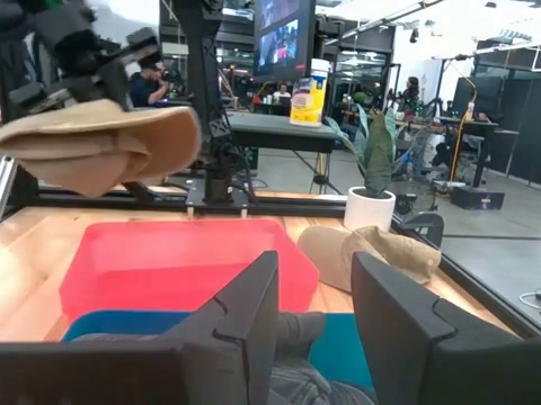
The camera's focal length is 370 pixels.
Relative to the camera, pixel (405, 97) sits at a depth of 488.4 cm.
Comparing how far pixel (18, 269) and pixel (309, 141) are from the camera, the farther is pixel (309, 141).
In this image, the depth of pixel (10, 162) is roughly 65.8 cm.
Measured from the camera, the closer of pixel (445, 196) and pixel (177, 304) is pixel (177, 304).
Pixel (206, 145) sits 70.5 cm from the camera.
In the real scene, pixel (177, 304) and pixel (309, 141) are separated by 76.8 cm, point to point.
The straight-line distance between pixel (405, 97) and pixel (445, 196) is 163.6 cm.
